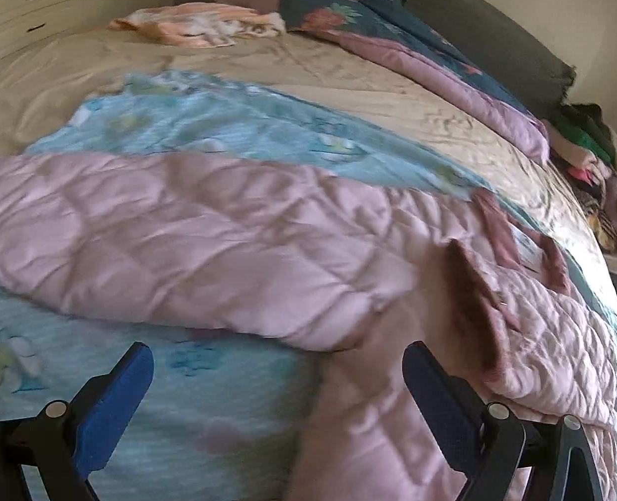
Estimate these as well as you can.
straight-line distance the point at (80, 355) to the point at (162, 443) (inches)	3
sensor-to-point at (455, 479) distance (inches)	5
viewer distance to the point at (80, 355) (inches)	6
